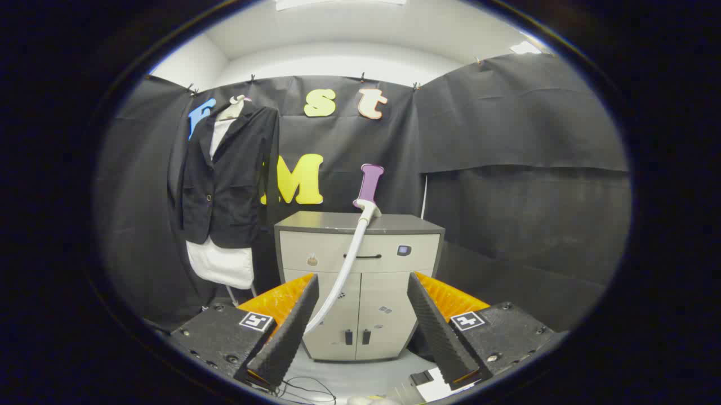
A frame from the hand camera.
(1) Which is nearer to us in this shot, point x=430, y=186 or point x=461, y=155?
Solution: Point x=461, y=155
(2) Depth of point x=347, y=210 minus depth of point x=252, y=205, in centimeters?
Solution: 53.9cm
(3) Depth estimate for point x=452, y=246, please. Use centimeters.
Solution: 83.4cm
(4) Find the depth of point x=415, y=111. Use centimeters.
Solution: 101.4cm
(5) What's the range from the camera to point x=408, y=86, in centimeters?
Solution: 98.2cm
(6) How far from point x=430, y=186 is point x=415, y=111, in centimeters?
Solution: 59.3cm
